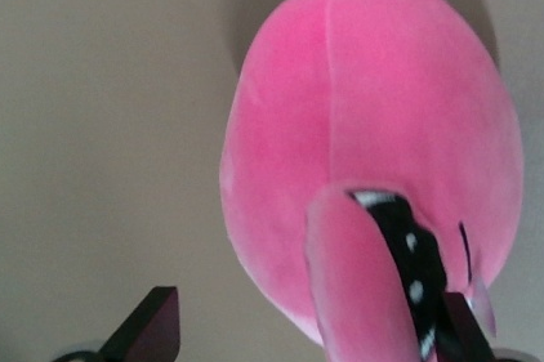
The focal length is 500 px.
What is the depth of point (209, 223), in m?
0.373
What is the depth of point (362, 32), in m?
0.172
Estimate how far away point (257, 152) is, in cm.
17.5
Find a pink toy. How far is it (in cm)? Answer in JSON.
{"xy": [370, 164], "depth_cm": 14.7}
